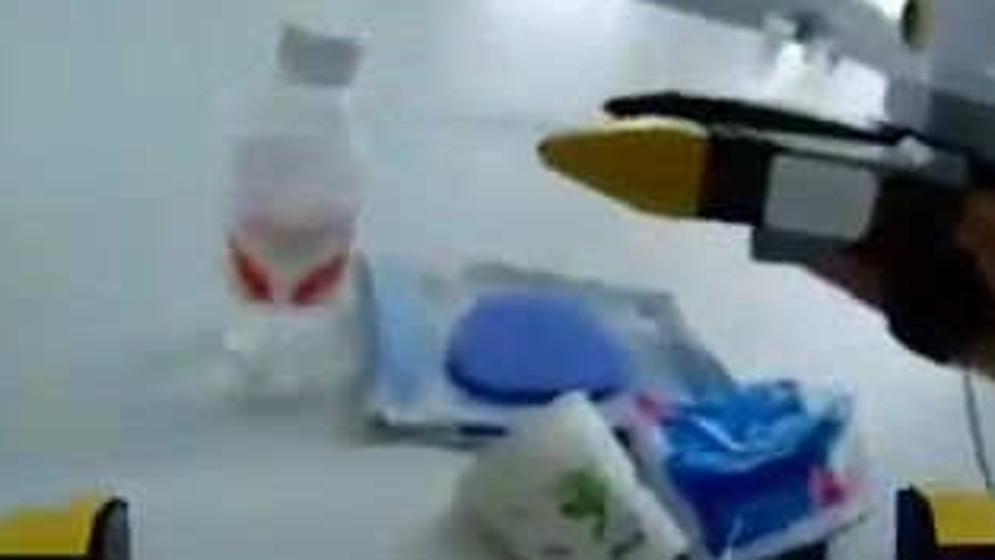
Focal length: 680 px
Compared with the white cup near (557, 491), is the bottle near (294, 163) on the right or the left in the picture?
Left
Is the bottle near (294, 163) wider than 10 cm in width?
No
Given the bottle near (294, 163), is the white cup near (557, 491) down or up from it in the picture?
Down
